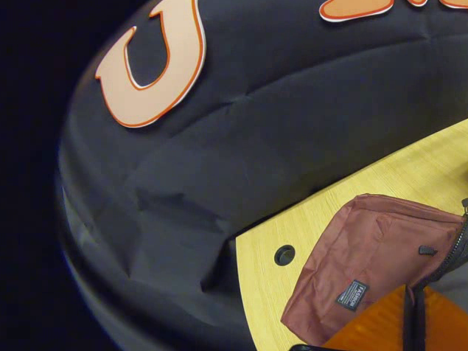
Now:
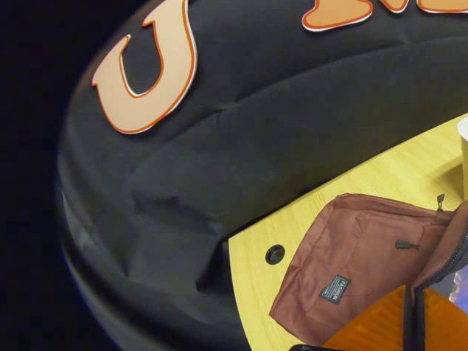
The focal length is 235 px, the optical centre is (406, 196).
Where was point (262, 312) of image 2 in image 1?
[271, 315]
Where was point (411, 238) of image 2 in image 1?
[435, 244]
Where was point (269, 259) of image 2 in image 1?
[278, 260]
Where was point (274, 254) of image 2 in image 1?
[283, 254]
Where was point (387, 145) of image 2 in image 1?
[404, 143]
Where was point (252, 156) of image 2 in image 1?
[263, 152]
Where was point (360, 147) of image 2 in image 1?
[376, 145]
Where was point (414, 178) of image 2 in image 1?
[432, 177]
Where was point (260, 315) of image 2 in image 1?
[268, 318]
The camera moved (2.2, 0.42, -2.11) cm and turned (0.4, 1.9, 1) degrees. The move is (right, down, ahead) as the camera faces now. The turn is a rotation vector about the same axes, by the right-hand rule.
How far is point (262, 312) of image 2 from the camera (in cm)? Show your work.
Match in image 1: (271, 315)
Lens distortion: too large to triangulate
Depth ≈ 37.5 cm
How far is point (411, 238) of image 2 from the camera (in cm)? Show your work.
Match in image 1: (435, 244)
Lens distortion: too large to triangulate
Depth ≈ 36.7 cm
